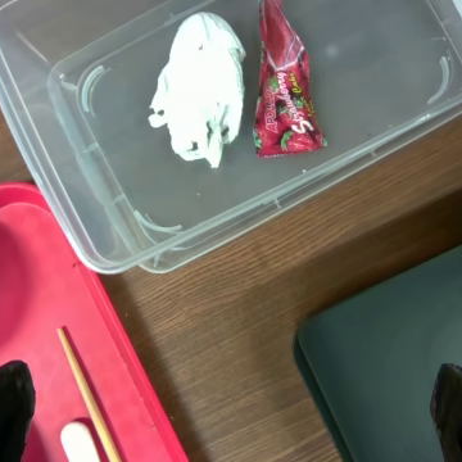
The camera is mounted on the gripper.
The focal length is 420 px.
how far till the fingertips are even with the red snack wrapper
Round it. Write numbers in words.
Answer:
Twenty-four centimetres
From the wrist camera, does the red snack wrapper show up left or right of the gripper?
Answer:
Right
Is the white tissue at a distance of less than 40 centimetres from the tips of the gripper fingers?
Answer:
Yes
